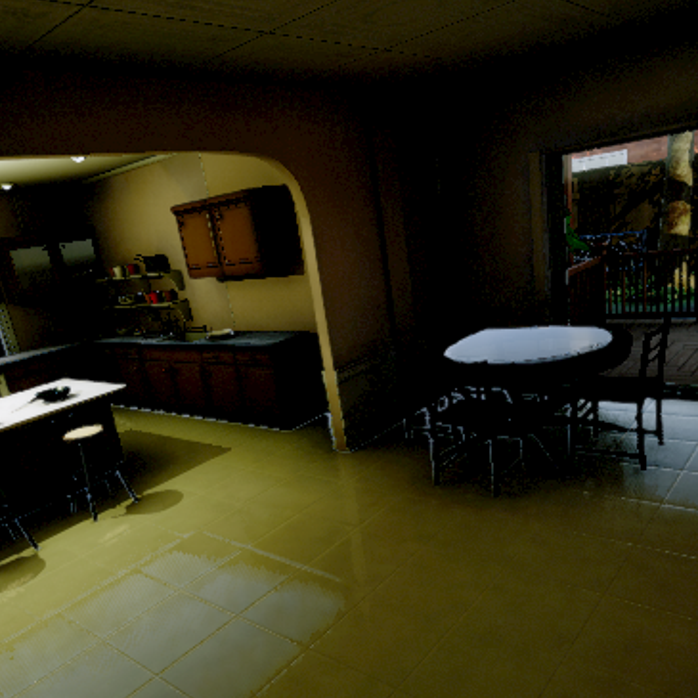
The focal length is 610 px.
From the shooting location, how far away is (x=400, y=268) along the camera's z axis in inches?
219

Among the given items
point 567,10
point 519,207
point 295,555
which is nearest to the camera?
point 295,555

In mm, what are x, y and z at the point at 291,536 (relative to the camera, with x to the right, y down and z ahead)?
(-370, 1210, 3776)

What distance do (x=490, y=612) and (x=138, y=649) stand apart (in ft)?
5.67

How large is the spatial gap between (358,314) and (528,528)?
7.72 ft

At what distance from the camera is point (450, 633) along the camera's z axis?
2.68 metres

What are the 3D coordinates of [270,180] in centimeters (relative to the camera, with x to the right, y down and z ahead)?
(-75, -154, 596)

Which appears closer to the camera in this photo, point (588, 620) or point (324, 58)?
point (588, 620)

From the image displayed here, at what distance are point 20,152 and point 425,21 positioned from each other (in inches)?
88.6

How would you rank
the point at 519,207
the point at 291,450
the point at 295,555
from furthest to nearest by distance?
1. the point at 519,207
2. the point at 291,450
3. the point at 295,555

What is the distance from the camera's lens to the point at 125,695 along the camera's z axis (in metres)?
2.55

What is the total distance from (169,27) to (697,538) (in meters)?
3.61

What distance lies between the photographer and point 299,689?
96.6 inches

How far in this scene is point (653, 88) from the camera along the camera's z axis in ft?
15.9

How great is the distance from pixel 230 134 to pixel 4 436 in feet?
9.20

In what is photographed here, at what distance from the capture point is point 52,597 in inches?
135

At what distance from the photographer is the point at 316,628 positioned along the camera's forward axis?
2.84m

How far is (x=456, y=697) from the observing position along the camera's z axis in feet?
7.57

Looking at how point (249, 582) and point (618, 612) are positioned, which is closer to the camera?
point (618, 612)

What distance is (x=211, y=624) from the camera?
2981 mm

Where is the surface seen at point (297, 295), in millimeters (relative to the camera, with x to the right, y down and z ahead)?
(-521, -487, 6117)

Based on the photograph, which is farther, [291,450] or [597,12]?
[291,450]

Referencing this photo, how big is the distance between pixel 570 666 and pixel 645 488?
1.71 m
